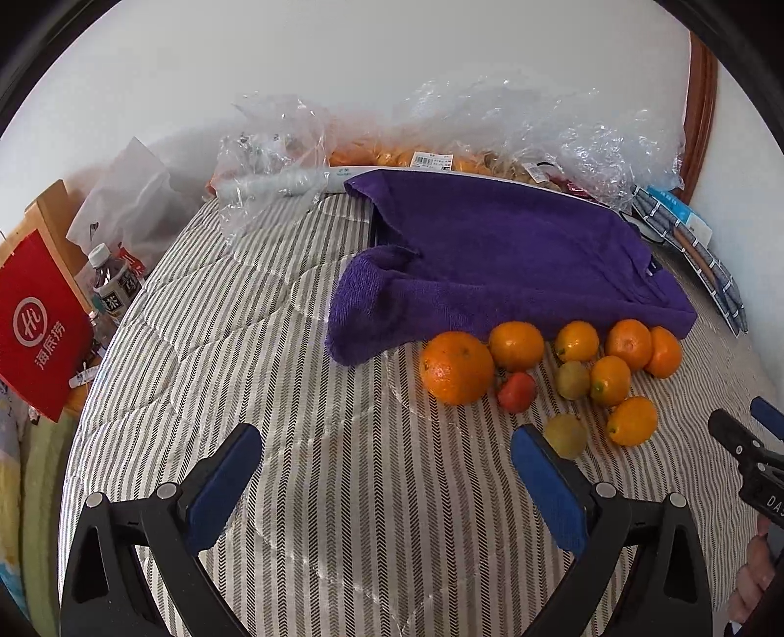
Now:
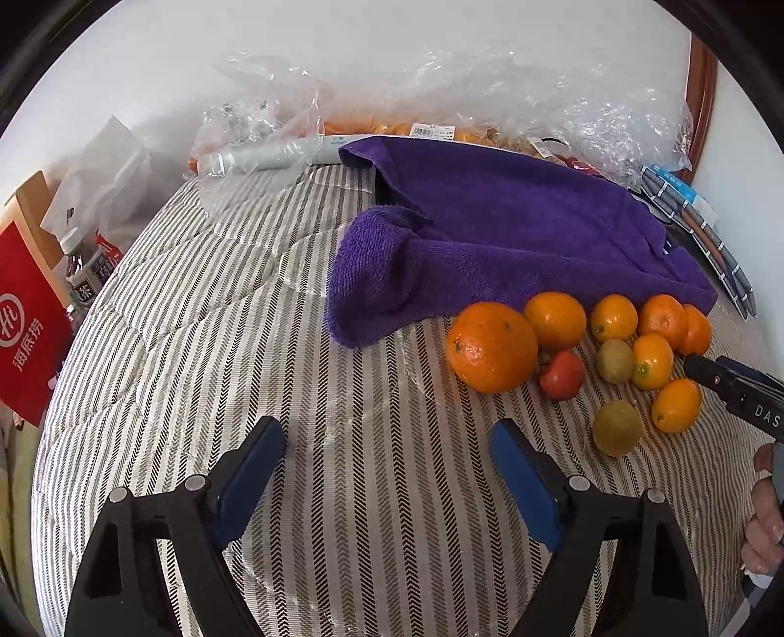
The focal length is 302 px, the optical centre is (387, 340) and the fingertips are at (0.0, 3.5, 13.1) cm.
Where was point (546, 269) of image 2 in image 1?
[514, 301]
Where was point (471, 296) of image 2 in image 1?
[446, 324]
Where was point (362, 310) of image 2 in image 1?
[355, 336]
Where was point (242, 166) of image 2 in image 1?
[258, 197]
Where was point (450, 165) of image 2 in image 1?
[443, 198]
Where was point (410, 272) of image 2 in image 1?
[393, 306]
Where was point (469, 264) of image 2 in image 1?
[442, 300]
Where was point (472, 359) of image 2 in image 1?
[436, 377]
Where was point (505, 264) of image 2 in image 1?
[475, 299]
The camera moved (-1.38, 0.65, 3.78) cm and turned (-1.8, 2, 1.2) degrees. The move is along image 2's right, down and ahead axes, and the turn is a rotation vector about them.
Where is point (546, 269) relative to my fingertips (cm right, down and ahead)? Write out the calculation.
In image 1: (514, 301)
Lens distortion: too large to triangulate
Depth: about 14.1 cm
Right of the camera: about 8.4 cm
Down from the camera: about -3.8 cm
Offset = (right, down, depth) - fingertips = (8.4, -3.8, 14.1) - (0.0, 3.5, 13.1) = (8.4, -7.3, 1.0) cm
Is that point where the fingertips would close? no
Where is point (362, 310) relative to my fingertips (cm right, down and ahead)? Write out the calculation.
In image 1: (355, 336)
Lens distortion: small
With the camera's turn undone = (355, 336) rotated by (1.8, -2, -1.2) degrees = (344, 327)
Parallax in x = 344 - 362 = -18 px
Pixels from centre = 344 - 387 = -43 px
Depth = (focal length * move right - pixels from centre * move ahead) / parallax = (302 * (-1.38) - (-43) * 3.78) / (-18) = (-416.76 - (-162.54)) / (-18) = -254.22 / (-18) = 14.1 cm
Right of the camera = (x - centre x) * depth / focal length = (362 - 387) * 14.1 / 302 = -1.2 cm
Down from the camera = (y - centre y) * depth / focal length = (310 - 340) * 14.1 / 302 = -1.4 cm
Offset = (right, down, depth) - fingertips = (-1.2, -1.4, 14.1) - (0.0, 3.5, 13.1) = (-1.2, -4.9, 1.0) cm
Is that point where the fingertips would close? no
